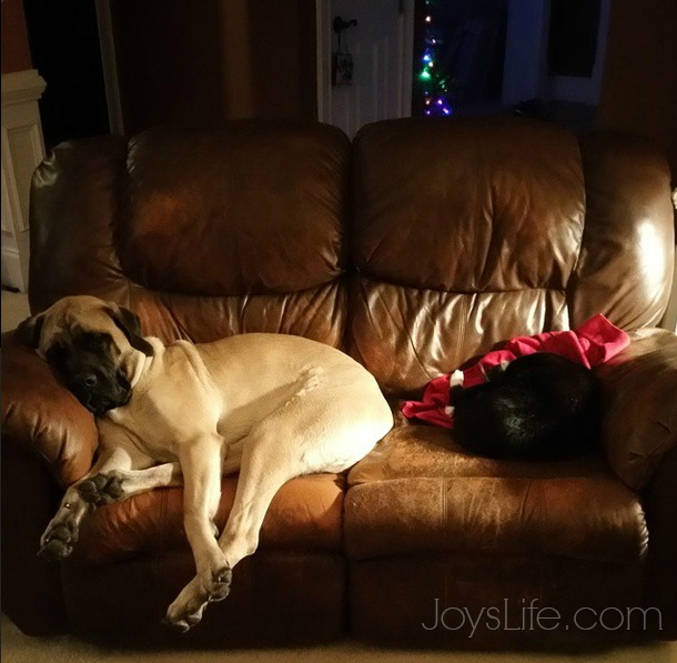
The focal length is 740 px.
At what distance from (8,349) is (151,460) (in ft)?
1.55

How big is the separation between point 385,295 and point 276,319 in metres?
0.34

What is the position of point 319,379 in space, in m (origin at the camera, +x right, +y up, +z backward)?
(-0.05, -0.13, -2.02)

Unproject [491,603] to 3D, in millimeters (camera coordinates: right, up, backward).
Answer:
(369, -657, -1797)

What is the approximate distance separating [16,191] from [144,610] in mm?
2547

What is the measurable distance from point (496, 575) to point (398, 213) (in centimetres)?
106

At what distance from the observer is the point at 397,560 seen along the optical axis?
1.77 metres

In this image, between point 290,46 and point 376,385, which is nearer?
point 376,385

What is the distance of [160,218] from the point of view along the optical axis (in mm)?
2225

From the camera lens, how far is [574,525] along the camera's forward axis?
1.67m

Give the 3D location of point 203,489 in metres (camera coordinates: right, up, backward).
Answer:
(-0.31, -0.37, -1.73)

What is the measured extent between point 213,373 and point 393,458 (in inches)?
21.3

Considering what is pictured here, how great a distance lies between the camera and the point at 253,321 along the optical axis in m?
2.28

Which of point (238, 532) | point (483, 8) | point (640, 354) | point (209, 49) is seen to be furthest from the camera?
point (483, 8)

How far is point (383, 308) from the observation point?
2291 millimetres

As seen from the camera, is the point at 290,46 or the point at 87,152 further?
the point at 290,46

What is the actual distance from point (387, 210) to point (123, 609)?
1316 millimetres

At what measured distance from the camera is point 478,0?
6703mm

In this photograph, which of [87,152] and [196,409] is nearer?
[196,409]

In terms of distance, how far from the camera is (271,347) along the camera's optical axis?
6.92 feet

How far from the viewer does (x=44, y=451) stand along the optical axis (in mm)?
1720

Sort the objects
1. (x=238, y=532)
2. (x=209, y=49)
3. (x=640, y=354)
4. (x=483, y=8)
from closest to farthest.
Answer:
(x=238, y=532) → (x=640, y=354) → (x=209, y=49) → (x=483, y=8)

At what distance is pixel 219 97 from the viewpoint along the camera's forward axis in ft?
13.0
